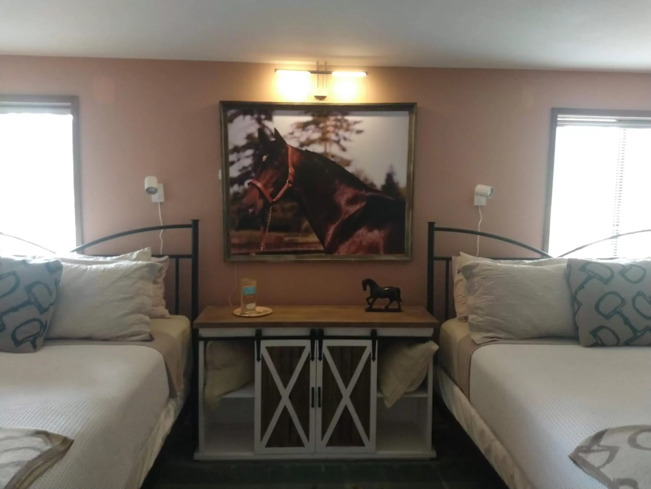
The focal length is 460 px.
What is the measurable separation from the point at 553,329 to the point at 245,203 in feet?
5.77

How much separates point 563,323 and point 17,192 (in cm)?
309

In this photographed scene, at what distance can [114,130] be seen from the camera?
8.77 feet

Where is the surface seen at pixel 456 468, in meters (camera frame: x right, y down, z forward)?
(0.66, 1.13, 2.32)

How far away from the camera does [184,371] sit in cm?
243

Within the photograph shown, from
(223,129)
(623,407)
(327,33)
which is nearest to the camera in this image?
(623,407)

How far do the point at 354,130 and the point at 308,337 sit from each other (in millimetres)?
1223

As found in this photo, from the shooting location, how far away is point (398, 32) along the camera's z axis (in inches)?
87.4

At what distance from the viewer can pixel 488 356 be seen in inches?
79.6

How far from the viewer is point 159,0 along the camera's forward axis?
1.88 meters

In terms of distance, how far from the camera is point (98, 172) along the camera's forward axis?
2.68m

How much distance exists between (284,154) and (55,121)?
1360 millimetres

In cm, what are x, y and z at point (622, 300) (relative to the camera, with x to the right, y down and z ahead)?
(139, 26, 214)

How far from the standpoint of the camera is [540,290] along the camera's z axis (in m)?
2.22

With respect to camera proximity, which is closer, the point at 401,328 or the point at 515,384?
the point at 515,384

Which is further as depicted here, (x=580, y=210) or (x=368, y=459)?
(x=580, y=210)

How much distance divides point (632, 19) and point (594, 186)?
1134 millimetres

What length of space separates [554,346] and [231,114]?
2.07 m

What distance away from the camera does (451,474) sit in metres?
2.27

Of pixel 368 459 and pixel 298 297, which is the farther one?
pixel 298 297

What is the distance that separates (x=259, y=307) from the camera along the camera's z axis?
8.41ft

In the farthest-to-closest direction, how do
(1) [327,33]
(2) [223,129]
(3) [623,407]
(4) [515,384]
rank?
(2) [223,129], (1) [327,33], (4) [515,384], (3) [623,407]

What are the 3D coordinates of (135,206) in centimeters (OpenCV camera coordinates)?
(-113, -22, 272)
